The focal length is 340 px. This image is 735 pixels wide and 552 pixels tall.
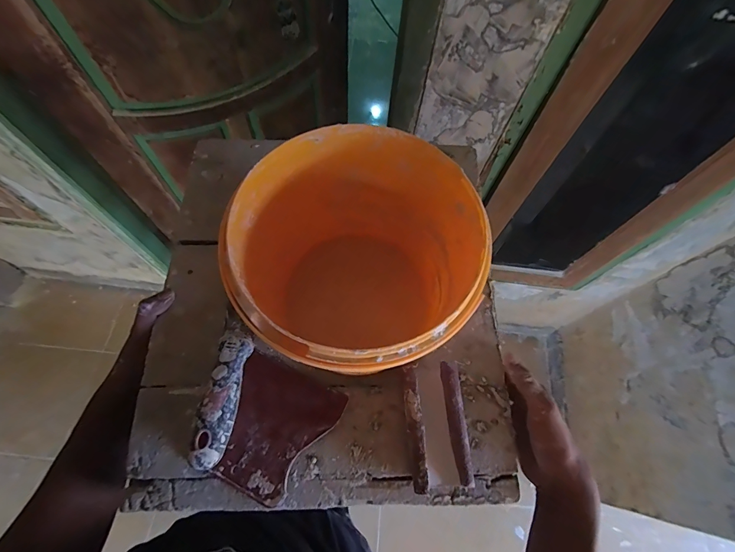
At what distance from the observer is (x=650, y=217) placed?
72.5 centimetres

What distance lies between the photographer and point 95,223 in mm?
1007

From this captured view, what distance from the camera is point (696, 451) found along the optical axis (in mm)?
788

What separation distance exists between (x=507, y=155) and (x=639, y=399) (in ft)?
2.709

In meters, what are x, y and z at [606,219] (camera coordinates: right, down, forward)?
(0.534, -0.126, 0.768)

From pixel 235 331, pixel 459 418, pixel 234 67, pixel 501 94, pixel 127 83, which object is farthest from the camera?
pixel 234 67

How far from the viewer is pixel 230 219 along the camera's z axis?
208 millimetres

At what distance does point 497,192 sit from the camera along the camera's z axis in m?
0.711

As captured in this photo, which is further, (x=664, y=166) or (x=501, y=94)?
(x=664, y=166)

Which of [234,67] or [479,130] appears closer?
[479,130]

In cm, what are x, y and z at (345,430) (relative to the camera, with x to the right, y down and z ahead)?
(-2.0, 13.9, 30.9)

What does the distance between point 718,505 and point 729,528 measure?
0.040m

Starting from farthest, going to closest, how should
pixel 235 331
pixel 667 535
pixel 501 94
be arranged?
pixel 667 535 > pixel 501 94 > pixel 235 331

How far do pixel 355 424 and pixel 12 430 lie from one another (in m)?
1.678

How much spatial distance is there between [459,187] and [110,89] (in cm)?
92.3

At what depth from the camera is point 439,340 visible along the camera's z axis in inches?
7.48

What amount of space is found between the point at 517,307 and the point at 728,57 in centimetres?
92.2

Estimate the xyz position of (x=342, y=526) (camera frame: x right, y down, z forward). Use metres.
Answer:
(-0.038, 0.392, 0.539)

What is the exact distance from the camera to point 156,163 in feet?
3.193

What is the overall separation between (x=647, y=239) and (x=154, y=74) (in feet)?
3.946

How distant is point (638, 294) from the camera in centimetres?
100.4

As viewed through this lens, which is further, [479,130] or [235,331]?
[479,130]

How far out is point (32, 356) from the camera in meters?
1.313
